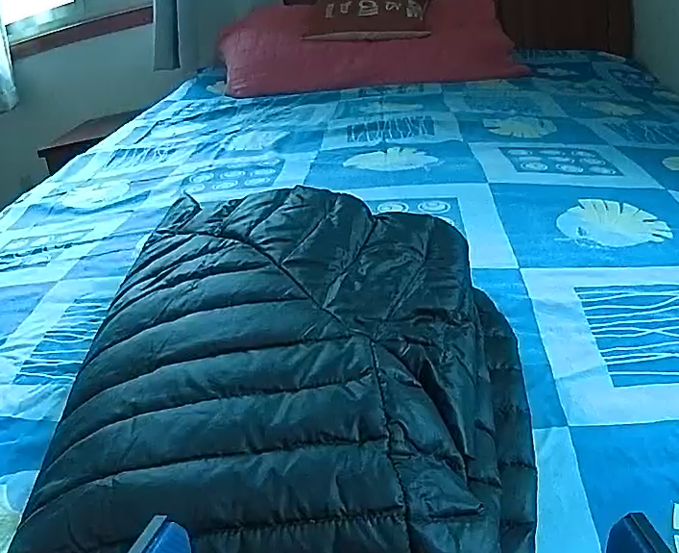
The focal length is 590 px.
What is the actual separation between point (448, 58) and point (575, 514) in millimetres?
1397

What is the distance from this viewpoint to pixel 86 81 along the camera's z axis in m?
2.081

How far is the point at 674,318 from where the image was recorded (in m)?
0.447

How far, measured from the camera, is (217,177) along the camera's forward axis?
2.983ft

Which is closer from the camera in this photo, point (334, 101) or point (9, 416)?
point (9, 416)

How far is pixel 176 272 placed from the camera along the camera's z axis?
0.399 meters

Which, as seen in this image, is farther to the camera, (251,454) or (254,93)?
(254,93)

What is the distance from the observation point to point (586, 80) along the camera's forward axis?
1455mm

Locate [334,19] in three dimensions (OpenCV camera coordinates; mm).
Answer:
(-27, -723, 1556)

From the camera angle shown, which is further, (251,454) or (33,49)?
(33,49)

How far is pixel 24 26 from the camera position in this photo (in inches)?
82.36

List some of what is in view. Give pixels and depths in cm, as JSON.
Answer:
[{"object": "black quilted puffer jacket", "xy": [296, 419], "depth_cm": 24.7}]

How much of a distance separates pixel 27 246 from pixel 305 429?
2.239 feet

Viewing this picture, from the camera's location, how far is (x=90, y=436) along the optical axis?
26.9 cm

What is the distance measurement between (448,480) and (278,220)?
0.258 m

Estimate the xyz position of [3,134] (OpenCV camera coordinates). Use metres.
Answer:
(-1.438, -0.653, 2.194)

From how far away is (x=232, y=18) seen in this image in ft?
6.091

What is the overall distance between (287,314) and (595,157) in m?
0.688
